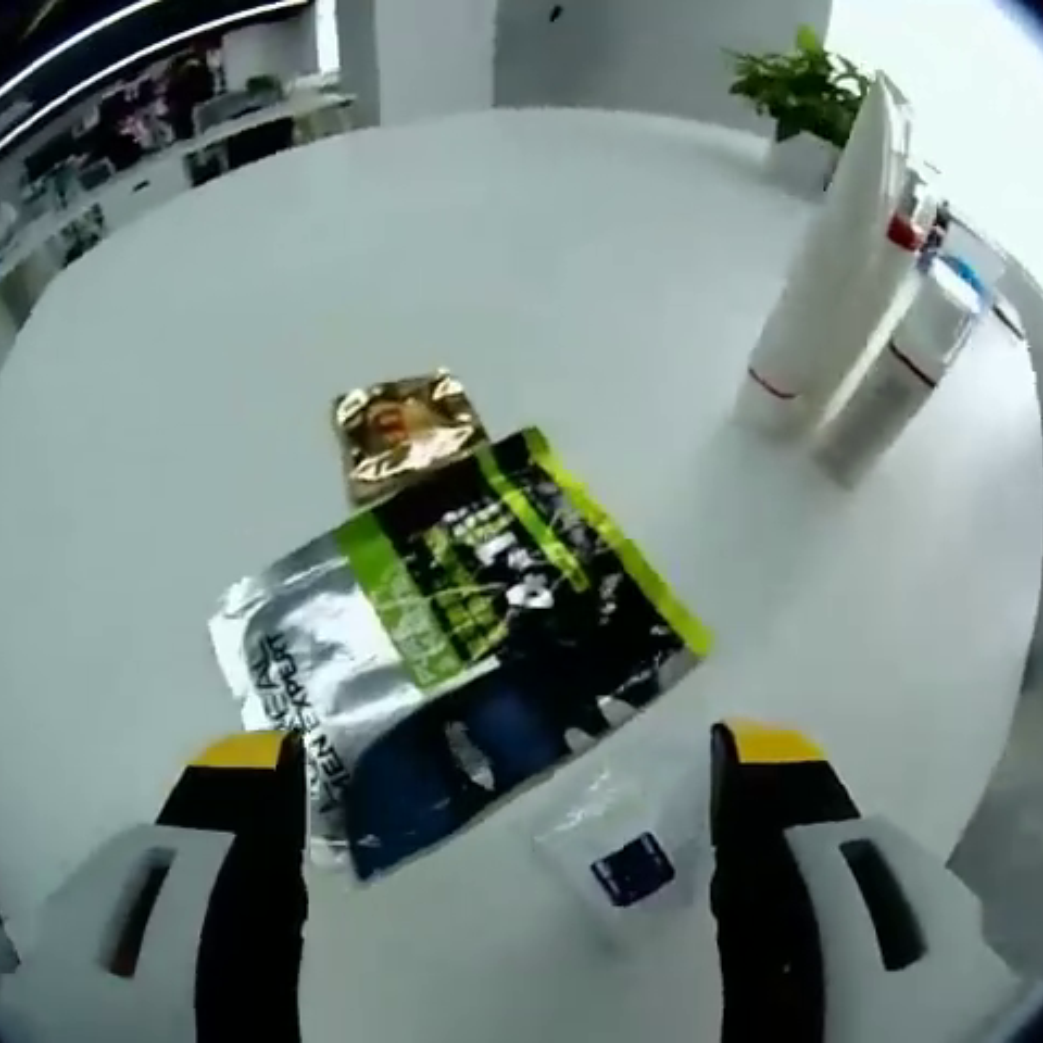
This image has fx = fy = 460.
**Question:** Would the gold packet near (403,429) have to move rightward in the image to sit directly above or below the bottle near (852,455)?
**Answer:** yes

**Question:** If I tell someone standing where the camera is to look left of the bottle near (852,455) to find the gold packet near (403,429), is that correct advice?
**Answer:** yes

